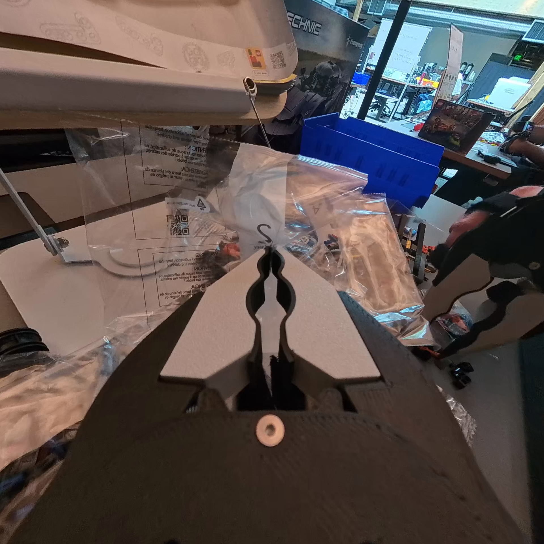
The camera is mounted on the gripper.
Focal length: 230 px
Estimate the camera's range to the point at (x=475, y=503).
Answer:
approx. 4.3 cm
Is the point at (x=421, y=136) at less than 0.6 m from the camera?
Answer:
no
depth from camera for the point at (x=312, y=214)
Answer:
approx. 24.3 cm
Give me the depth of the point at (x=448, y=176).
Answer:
approx. 191.0 cm
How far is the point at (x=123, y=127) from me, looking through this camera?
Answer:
approx. 15.4 cm
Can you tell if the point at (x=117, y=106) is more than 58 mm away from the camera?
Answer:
yes
